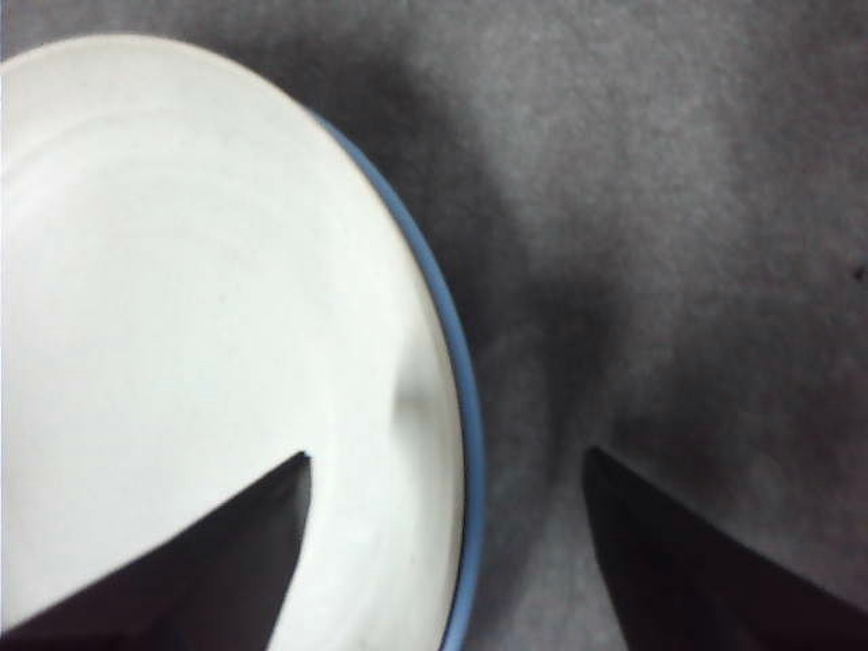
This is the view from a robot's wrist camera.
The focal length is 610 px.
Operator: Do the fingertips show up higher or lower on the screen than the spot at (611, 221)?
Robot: lower
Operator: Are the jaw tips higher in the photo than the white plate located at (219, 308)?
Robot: no
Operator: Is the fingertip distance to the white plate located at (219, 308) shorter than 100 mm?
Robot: yes
